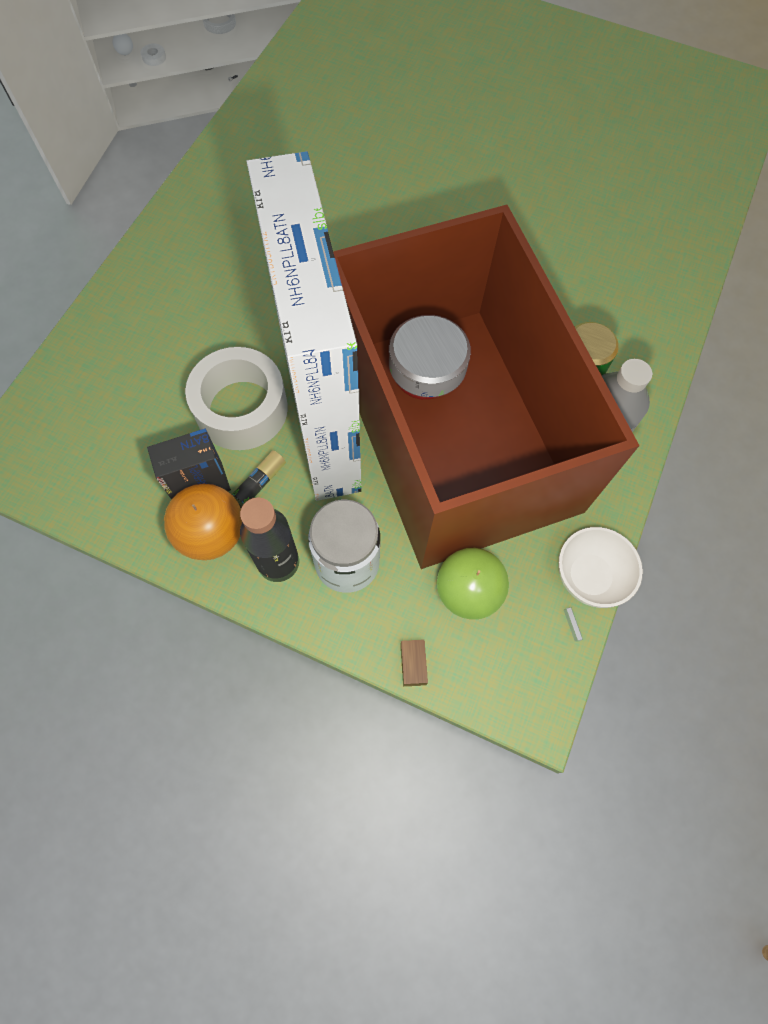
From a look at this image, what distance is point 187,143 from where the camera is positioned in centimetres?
212.4

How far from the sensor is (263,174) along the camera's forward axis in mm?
572

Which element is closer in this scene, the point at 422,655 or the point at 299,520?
the point at 422,655

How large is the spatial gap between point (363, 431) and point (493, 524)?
0.212 m

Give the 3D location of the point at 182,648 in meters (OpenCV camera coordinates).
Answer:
(-0.462, 0.313, 1.562)

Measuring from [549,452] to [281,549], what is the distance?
1.120 feet

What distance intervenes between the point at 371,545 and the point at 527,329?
30.5 cm

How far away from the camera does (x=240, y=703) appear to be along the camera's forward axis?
59.89 inches

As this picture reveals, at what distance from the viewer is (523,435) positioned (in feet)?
2.648

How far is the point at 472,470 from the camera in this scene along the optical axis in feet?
2.590

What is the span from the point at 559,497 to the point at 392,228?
0.469 metres

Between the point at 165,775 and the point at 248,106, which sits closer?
the point at 248,106

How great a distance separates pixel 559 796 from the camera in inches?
57.64

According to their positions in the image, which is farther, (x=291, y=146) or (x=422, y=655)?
(x=291, y=146)

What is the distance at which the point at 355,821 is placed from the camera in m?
1.439

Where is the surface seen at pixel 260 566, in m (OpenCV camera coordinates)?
(-0.125, 0.055, 0.692)

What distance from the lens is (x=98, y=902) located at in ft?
4.516
